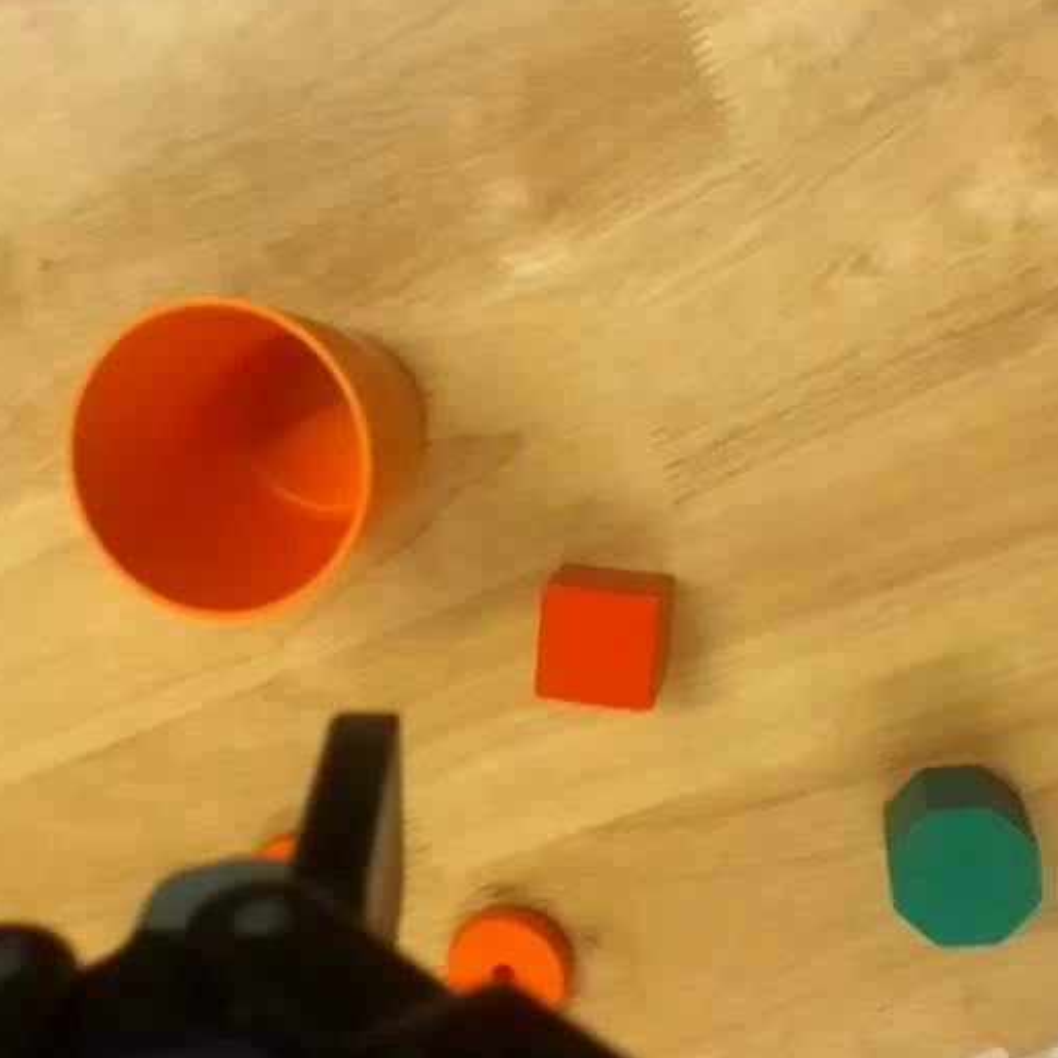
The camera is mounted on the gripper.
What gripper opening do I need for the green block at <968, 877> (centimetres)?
It measures about 3.7 cm.
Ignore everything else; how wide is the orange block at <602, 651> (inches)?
It's about 1.4 in across.
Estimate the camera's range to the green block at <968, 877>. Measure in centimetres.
Roughly 38.3 cm from the viewpoint.
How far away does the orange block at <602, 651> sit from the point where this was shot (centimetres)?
The depth is 40.2 cm.
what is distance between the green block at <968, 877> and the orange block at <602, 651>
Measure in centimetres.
approx 11.0 cm
